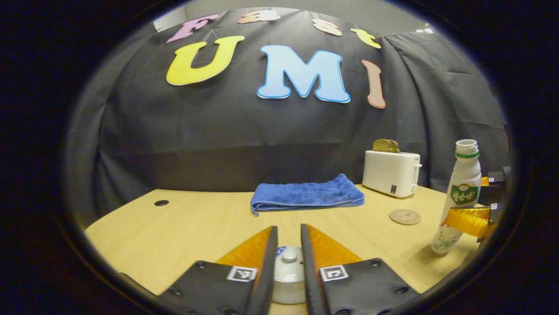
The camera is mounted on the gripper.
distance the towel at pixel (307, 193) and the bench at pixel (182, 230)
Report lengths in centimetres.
36.8
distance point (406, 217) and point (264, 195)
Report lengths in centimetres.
41.5
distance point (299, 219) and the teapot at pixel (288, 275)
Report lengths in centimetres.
29.2
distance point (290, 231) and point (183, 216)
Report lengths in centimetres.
29.2
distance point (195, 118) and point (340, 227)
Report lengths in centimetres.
58.4
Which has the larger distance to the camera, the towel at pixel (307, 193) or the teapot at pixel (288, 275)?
towel
